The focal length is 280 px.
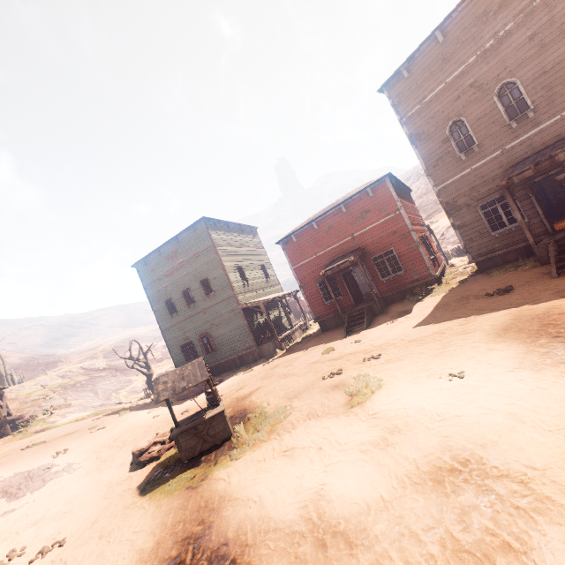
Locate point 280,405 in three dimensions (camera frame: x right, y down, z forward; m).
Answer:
(-0.07, 3.74, 8.57)

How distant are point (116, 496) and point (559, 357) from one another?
10.4m

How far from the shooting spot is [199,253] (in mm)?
21234

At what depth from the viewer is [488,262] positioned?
1365 cm

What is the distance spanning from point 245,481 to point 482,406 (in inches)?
173

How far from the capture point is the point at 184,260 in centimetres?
2186

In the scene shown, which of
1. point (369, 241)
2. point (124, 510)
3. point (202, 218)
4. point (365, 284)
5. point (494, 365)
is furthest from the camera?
point (365, 284)

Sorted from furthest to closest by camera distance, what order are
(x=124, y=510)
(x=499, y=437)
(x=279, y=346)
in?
(x=279, y=346) > (x=124, y=510) > (x=499, y=437)

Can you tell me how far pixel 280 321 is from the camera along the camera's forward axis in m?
24.5

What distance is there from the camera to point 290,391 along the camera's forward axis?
9445mm

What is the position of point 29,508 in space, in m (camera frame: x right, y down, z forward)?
(-8.48, 7.60, 9.48)

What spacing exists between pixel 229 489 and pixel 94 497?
18.1ft

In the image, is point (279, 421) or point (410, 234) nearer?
point (279, 421)

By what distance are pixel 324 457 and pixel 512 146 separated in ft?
46.5

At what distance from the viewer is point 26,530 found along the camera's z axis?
7816 millimetres

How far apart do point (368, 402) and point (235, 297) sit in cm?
1512

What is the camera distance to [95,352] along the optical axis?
6022 centimetres

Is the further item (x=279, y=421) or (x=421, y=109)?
(x=421, y=109)

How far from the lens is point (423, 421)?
183 inches

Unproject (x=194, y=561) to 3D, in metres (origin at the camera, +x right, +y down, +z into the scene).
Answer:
(-1.24, 3.93, 3.99)

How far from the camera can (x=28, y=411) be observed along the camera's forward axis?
28.8m

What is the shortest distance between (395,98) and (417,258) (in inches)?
331

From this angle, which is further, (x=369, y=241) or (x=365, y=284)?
(x=365, y=284)
